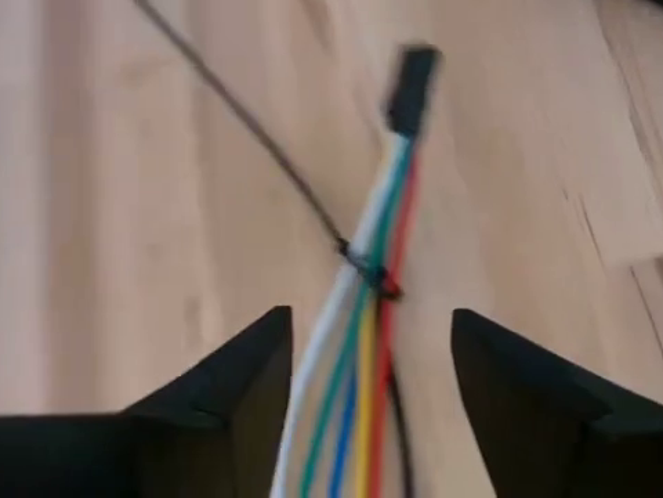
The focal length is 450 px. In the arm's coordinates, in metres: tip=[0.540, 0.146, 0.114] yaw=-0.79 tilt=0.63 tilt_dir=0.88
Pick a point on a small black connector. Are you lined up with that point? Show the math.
Small black connector: at (409, 90)
Where the gripper would land, going straight down: (379, 354)
Error right in the image ≈ 0.020 m
Error up in the image ≈ 0.131 m
Image right, in the arm's axes = (cos(yaw), sin(yaw)) = (cos(-0.79), sin(-0.79)) = (0.704, -0.710)
Image up, in the arm's axes = (-sin(yaw), cos(yaw)) = (0.710, 0.704)
Move = error right · image right + error up · image up = 0.020 · (0.704, -0.710) + 0.131 · (0.710, 0.704) = (0.107, 0.078) m
Goal = tip + move = (0.540, 0.146) + (0.107, 0.078) = (0.647, 0.224) m
Length of the move = √(0.107² + 0.078²) = 0.132 m
Lined up (within 0.02 m)? 0.132 ≥ 0.02, so no
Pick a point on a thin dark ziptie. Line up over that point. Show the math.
Thin dark ziptie: at (256, 132)
Where the gripper would land, going straight down: (379, 354)
Error right in the image ≈ -0.059 m
Error up in the image ≈ 0.111 m
Image right, in the arm's axes = (cos(yaw), sin(yaw)) = (cos(-0.79), sin(-0.79)) = (0.704, -0.710)
Image up, in the arm's axes = (-sin(yaw), cos(yaw)) = (0.710, 0.704)
Move = error right · image right + error up · image up = -0.059 · (0.704, -0.710) + 0.111 · (0.710, 0.704) = (0.037, 0.120) m
Goal = tip + move = (0.540, 0.146) + (0.037, 0.120) = (0.577, 0.266) m
Length of the move = √(0.037² + 0.120²) = 0.126 m
Lined up already (within 0.02 m)? 0.126 ≥ 0.02, so no
